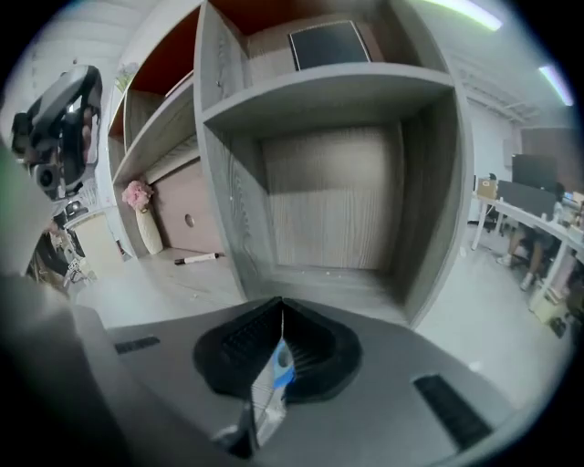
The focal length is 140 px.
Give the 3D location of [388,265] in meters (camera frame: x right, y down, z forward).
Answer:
(0.203, 0.066, 0.236)

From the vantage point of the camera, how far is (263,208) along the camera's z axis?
0.246m

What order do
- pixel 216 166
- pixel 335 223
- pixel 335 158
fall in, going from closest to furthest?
pixel 216 166, pixel 335 158, pixel 335 223

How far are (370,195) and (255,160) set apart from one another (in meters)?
0.200

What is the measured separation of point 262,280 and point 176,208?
1.297 feet

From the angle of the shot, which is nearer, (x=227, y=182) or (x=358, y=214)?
(x=227, y=182)

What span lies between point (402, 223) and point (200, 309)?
1.235 feet

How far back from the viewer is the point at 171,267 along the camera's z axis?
13.36 inches

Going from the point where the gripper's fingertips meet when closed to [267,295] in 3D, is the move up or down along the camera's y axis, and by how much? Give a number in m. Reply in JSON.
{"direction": "down", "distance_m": 0.057}

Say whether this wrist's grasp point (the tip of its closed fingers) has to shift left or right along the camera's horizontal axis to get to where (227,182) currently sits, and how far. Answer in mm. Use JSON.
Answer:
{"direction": "left", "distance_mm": 67}

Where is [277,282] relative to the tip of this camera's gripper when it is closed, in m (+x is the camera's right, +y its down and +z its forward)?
(-0.010, 0.044, 0.154)

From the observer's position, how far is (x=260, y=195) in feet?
0.774

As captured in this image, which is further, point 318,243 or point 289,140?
point 318,243

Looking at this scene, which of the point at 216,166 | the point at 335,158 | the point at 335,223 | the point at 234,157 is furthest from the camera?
the point at 335,223

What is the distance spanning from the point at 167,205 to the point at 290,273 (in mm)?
491

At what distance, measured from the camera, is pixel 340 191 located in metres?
0.219

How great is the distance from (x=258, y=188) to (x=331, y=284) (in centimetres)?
21.4

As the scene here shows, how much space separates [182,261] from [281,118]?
438 millimetres

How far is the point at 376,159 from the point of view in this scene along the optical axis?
0.180 metres

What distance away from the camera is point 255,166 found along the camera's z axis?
215 millimetres

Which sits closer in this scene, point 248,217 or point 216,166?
point 216,166

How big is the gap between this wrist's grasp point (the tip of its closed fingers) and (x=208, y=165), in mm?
152

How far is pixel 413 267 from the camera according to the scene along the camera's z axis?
15.1cm

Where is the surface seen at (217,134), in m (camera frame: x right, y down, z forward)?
(-0.082, -0.117, 0.133)

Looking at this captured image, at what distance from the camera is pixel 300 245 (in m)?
0.284

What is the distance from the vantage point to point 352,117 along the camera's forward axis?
13.9cm

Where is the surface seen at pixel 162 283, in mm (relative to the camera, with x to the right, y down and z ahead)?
(-315, 128, 269)
